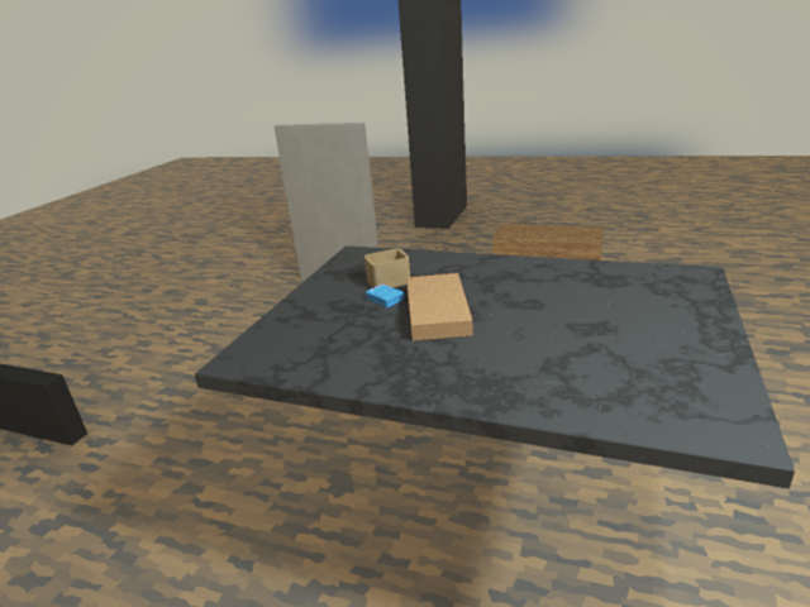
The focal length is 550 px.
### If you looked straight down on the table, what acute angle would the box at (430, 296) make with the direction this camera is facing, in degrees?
0

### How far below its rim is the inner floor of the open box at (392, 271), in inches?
2

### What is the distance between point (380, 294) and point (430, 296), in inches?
4

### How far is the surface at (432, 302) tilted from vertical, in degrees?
90

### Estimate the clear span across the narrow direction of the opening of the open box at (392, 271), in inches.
2

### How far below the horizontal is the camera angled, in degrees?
27

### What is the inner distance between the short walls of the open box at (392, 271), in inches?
3

